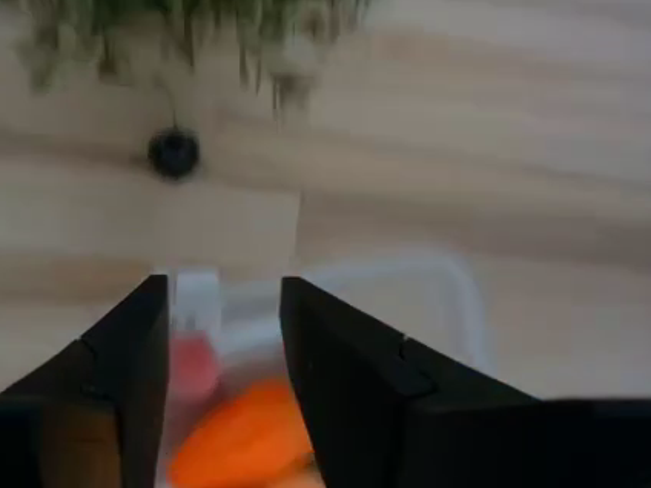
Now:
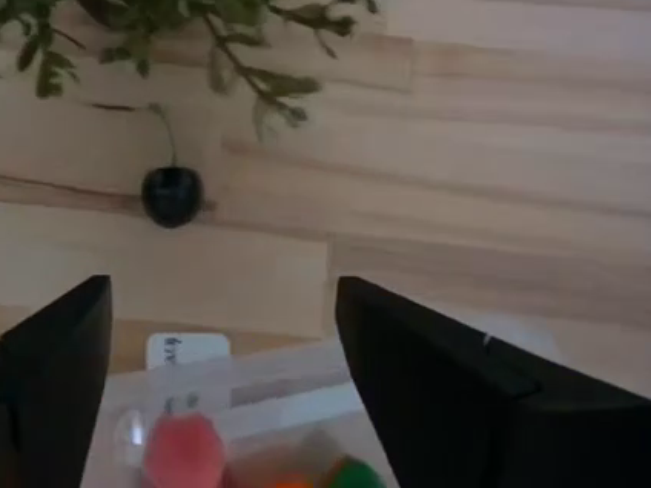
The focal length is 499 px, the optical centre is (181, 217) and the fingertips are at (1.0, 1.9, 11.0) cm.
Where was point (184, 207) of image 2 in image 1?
[184, 166]
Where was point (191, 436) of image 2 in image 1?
[192, 354]
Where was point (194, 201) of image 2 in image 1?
[193, 161]
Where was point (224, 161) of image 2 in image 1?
[218, 128]
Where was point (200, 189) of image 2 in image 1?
[197, 151]
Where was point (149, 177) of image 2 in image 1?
[155, 141]
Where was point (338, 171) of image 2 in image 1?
[309, 134]
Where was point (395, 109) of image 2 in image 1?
[358, 84]
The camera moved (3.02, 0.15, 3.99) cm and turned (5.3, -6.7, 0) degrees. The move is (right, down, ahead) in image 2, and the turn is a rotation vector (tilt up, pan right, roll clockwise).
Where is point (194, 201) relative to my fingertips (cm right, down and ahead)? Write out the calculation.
Same point in image 1: (193, 161)
Lens distortion: small
Corrected for the turn = (193, 161) rotated by (-5.3, 6.7, 0) degrees = (252, 207)
Shift in x = 252 - 194 = 58 px
Pixels from centre = 252 - 181 = 71 px
Depth = (focal length * move right - pixels from centre * move ahead) / shift = (499 * 3.02 - 71 * 3.99) / 58 = (1506.98 - 283.29) / 58 = 1223.69 / 58 = 21.1 cm
Right of the camera = (x - centre x) * depth / focal length = (194 - 181) * 21.1 / 499 = 0.5 cm
Down from the camera = (y - centre y) * depth / focal length = (201 - 217) * 21.1 / 499 = -0.7 cm
Offset = (right, down, depth) - fingertips = (0.5, -0.7, 21.1) - (1.0, 1.9, 11.0) = (-0.5, -2.6, 10.1) cm
Would closing now pinch that exact spot? no
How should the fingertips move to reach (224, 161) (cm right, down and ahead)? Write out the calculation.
Same point in image 1: (218, 128)
Lens distortion: small
Corrected for the turn = (218, 128) rotated by (-5.3, 6.7, 0) degrees = (277, 174)
Shift in x = 277 - 224 = 53 px
Pixels from centre = 277 - 181 = 96 px
Depth = (focal length * move right - pixels from centre * move ahead) / shift = (499 * 3.02 - 96 * 3.99) / 53 = (1506.98 - 383.04) / 53 = 1123.94 / 53 = 21.2 cm
Right of the camera = (x - centre x) * depth / focal length = (224 - 181) * 21.2 / 499 = 1.8 cm
Down from the camera = (y - centre y) * depth / focal length = (161 - 217) * 21.2 / 499 = -2.4 cm
Offset = (right, down, depth) - fingertips = (1.8, -2.4, 21.2) - (1.0, 1.9, 11.0) = (0.8, -4.3, 10.2) cm
Would closing now pinch that exact spot? no
